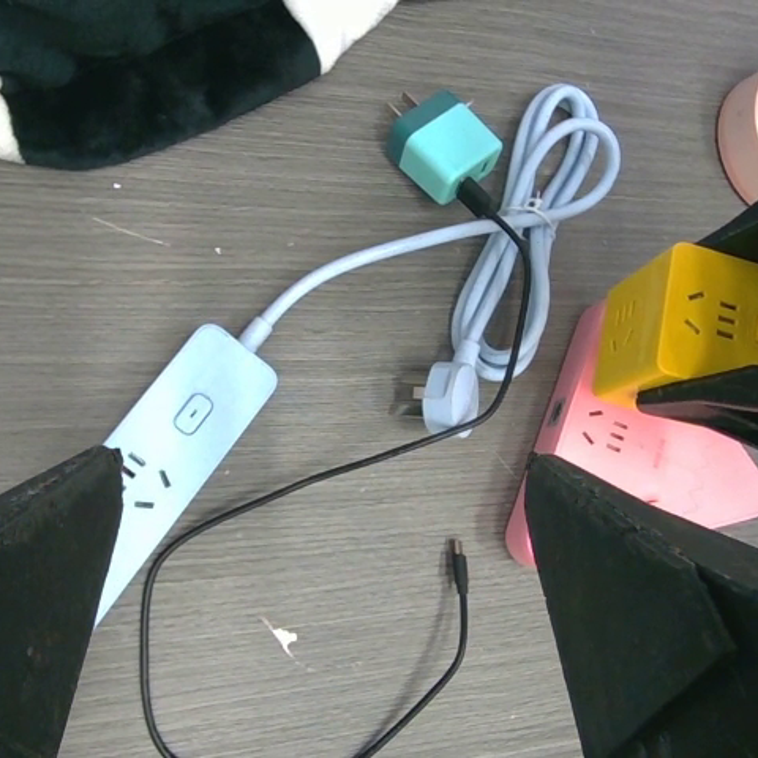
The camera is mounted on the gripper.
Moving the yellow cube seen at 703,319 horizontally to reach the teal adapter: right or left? Left
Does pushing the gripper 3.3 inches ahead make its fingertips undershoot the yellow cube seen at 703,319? Yes
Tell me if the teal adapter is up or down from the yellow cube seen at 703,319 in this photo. Up
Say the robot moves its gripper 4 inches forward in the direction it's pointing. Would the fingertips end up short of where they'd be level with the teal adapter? Yes
